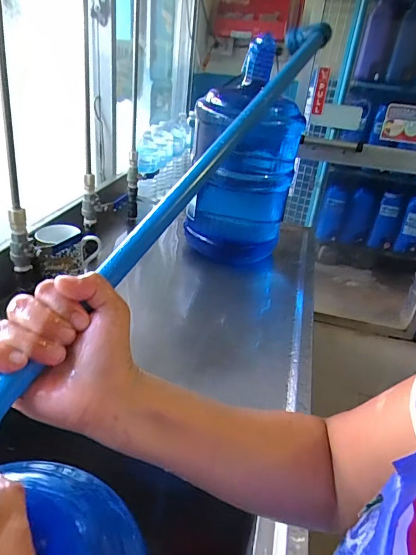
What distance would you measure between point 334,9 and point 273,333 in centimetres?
199.8

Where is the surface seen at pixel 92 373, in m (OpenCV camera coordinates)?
(-0.077, 0.064, 0.269)

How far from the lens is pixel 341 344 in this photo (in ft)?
7.307

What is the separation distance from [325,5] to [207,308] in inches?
73.94

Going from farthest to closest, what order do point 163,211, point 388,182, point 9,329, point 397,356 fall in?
point 388,182 > point 397,356 > point 163,211 > point 9,329

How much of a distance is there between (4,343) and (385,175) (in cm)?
274.6

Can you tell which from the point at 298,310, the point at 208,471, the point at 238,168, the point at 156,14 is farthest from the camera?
the point at 156,14

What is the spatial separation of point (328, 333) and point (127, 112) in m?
1.543

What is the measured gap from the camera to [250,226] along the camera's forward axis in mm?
1154

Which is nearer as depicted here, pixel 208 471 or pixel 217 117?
pixel 208 471

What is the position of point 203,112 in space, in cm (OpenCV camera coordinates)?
(-0.9, -36.7, 90.0)

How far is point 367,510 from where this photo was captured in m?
0.264

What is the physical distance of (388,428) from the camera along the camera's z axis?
27.7 centimetres

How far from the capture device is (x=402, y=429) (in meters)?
0.263

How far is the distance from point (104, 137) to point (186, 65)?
0.907m

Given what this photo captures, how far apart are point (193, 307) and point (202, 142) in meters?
0.372

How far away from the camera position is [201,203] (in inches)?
41.91

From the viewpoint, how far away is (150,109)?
146.9cm

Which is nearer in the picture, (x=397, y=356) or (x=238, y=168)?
(x=238, y=168)

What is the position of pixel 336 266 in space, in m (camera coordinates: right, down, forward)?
(0.889, -0.072, 2.793)

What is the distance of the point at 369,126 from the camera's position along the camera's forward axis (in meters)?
2.336

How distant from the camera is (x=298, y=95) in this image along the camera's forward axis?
2008mm

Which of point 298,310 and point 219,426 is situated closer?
point 219,426
